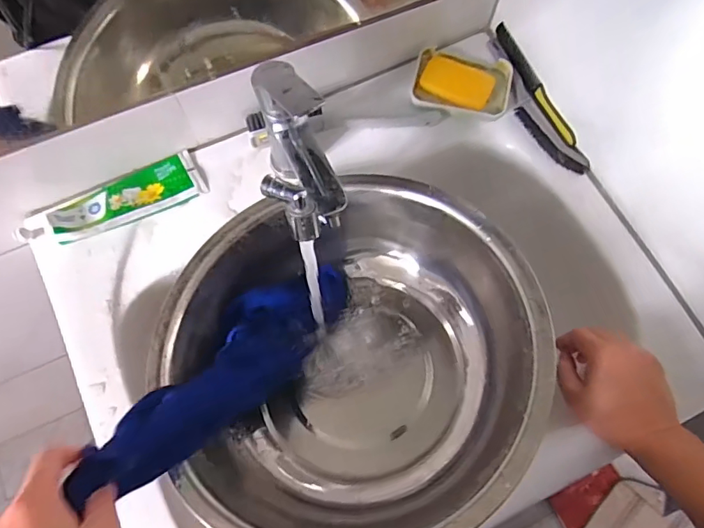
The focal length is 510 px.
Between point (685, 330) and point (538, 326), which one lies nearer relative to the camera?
point (538, 326)

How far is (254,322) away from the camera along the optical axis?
0.582 metres

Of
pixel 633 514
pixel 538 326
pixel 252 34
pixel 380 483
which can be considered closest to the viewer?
pixel 538 326

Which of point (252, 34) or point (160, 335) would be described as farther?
point (252, 34)

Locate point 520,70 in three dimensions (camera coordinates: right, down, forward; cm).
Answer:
(20.5, -23.5, 61.6)

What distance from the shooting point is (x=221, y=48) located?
0.578 meters

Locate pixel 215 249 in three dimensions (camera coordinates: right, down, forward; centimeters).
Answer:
(-14.9, -1.6, 55.5)

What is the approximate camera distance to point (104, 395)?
0.510m

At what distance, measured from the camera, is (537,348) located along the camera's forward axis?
0.455m

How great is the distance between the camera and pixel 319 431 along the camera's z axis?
586 mm

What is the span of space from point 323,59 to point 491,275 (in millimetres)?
306

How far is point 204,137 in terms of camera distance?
59.5 cm

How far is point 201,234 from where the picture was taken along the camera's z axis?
582 millimetres

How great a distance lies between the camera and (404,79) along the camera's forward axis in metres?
0.611

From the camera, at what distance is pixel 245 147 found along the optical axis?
0.607 metres

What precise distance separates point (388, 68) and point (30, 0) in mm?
469

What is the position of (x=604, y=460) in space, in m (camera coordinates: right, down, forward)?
(0.238, 0.185, 0.477)

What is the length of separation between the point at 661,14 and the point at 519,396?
0.357 metres

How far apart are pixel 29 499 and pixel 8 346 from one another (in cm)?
91.8

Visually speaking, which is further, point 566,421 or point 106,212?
point 106,212

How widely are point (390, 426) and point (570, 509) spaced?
0.875 metres

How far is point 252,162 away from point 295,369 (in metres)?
0.249

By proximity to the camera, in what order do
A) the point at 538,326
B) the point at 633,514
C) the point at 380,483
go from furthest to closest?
the point at 633,514 > the point at 380,483 > the point at 538,326
